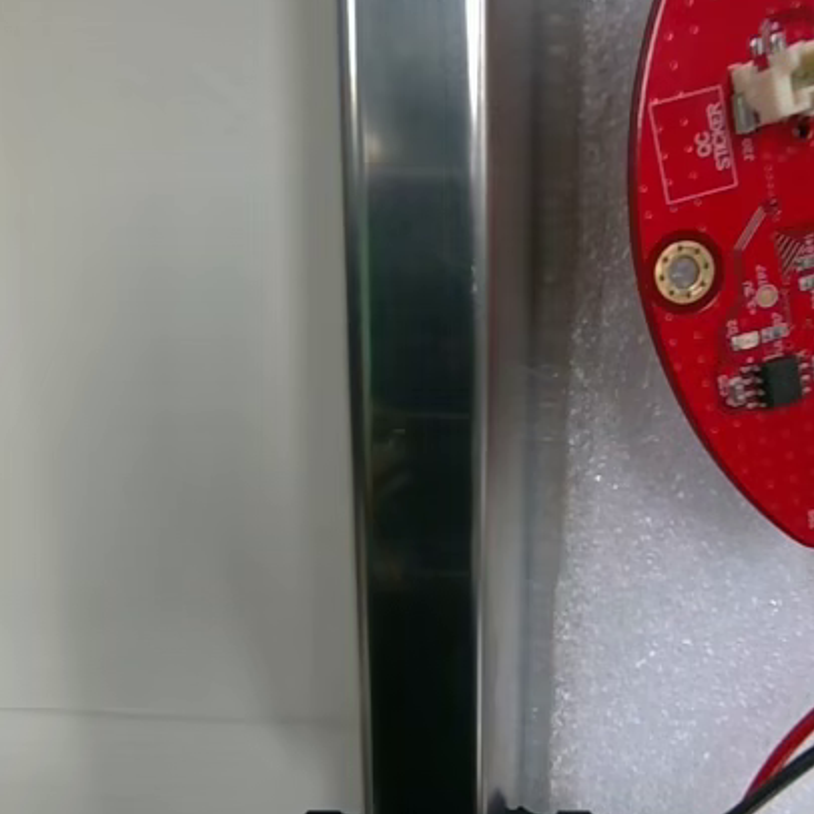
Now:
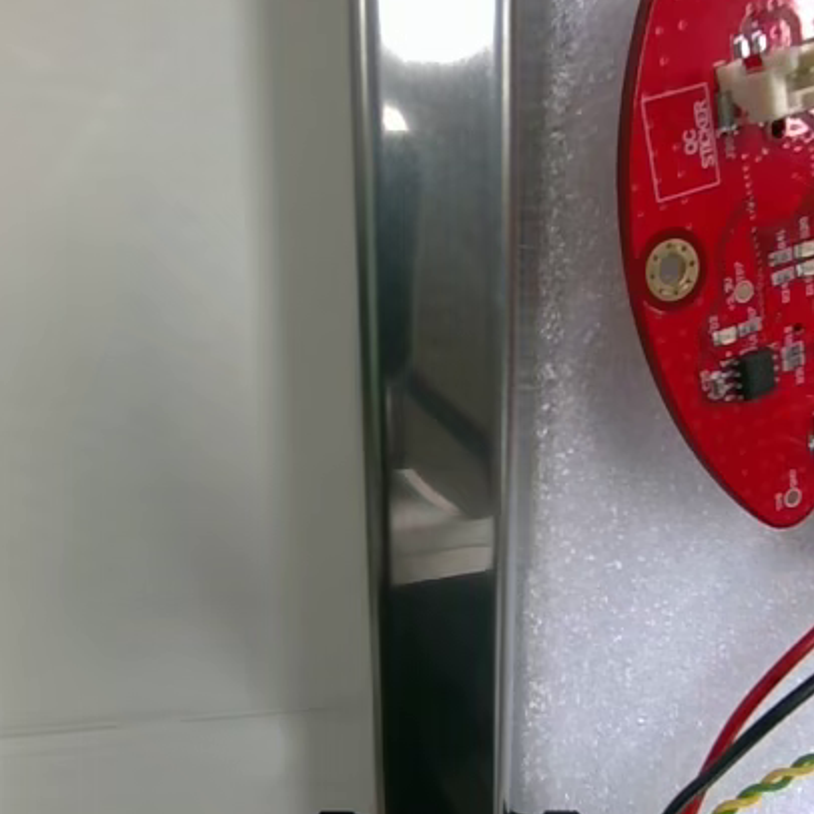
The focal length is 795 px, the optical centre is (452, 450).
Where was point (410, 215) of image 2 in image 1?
moved
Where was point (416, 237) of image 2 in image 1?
moved
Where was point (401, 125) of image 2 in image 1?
moved
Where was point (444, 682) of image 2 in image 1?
moved
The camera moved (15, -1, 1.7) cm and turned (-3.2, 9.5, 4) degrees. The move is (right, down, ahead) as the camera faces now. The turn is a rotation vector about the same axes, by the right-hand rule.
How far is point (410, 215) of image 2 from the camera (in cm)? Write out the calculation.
In image 1: it moved, so can't triangulate
Depth by eye ≈ 6.8 cm
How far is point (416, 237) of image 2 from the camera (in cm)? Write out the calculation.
In image 1: it moved, so can't triangulate
Depth by eye ≈ 6.8 cm
